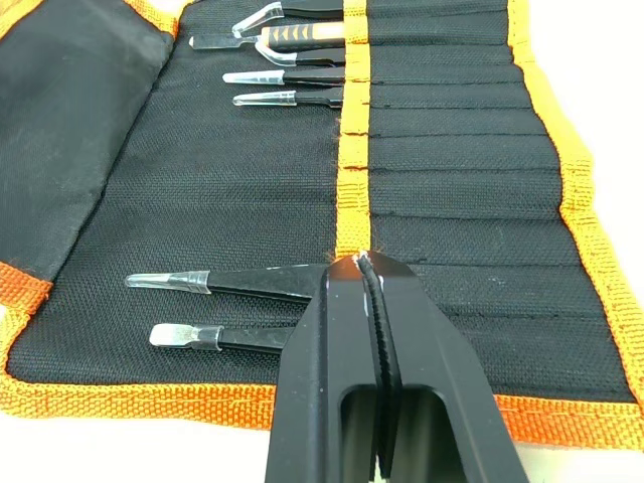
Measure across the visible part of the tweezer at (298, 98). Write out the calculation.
Real size ≈ 4.5 cm
Opposite edges: (233, 98), (342, 98)
Size in pixels = 342 - 233 = 109 px
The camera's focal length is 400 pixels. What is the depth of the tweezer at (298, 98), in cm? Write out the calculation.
Depth = focal length × real size / size in pixels = 400 × 4.5 / 109 = 16.5 cm
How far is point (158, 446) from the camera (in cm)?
9.5
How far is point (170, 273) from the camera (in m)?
0.119
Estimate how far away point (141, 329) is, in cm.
11.1
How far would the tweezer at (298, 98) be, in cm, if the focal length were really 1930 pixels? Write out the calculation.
Depth = focal length × real size / size in pixels = 1930 × 4.5 / 109 = 79.7 cm
